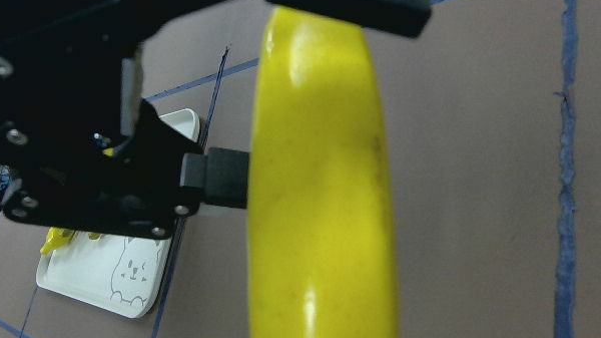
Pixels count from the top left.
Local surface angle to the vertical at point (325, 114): 44°
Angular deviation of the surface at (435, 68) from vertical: 90°
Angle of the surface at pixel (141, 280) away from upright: 90°
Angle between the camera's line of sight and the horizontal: 43°
